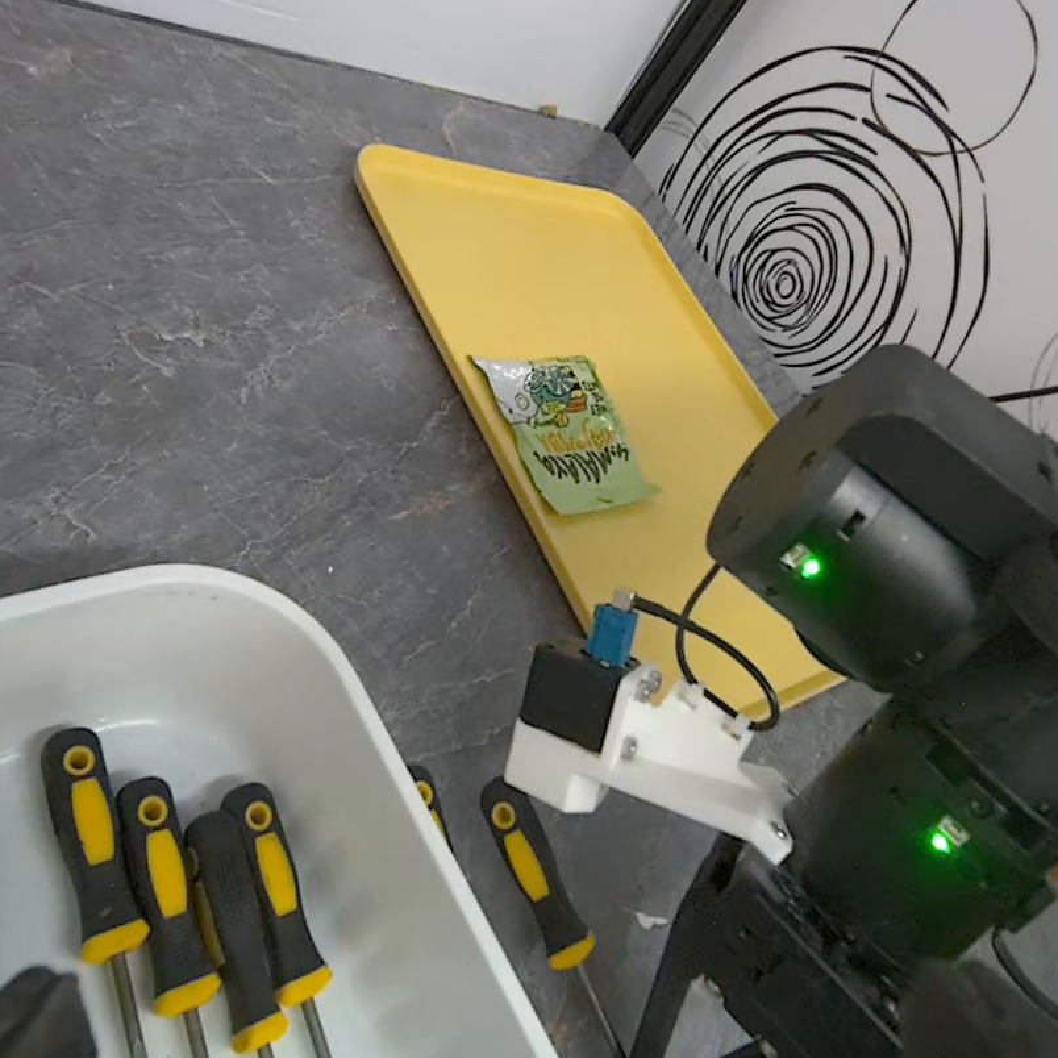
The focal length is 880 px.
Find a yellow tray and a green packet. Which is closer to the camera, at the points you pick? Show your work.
Yellow tray: at (534, 270), depth ~ 57.8 cm
Green packet: at (552, 396), depth ~ 49.7 cm
Compare the depths: 49.7 < 57.8
Closer: green packet
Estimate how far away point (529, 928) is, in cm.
32.1
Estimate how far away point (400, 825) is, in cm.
25.5
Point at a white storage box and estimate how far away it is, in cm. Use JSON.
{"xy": [219, 692], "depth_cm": 28.4}
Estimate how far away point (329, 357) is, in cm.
43.2
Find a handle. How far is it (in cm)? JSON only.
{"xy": [525, 840], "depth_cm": 31.7}
